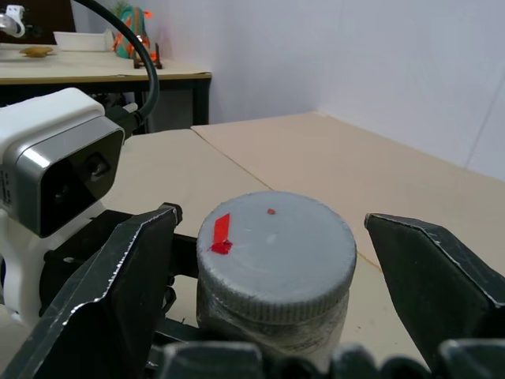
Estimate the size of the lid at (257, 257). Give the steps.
Physical span ≈ 4.3 cm
Edges: (197, 257), (355, 257)
Span in pixels = 355 - 197 = 158 px
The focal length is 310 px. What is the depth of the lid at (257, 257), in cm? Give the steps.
Depth = focal length × physical span / span in pixels = 310 × 4.3 / 158 = 8.4 cm
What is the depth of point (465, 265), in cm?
6.4
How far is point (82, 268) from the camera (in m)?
0.064
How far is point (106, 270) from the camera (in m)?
0.063
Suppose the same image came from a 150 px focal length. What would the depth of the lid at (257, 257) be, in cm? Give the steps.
Depth = focal length × physical span / span in pixels = 150 × 4.3 / 158 = 4.1 cm
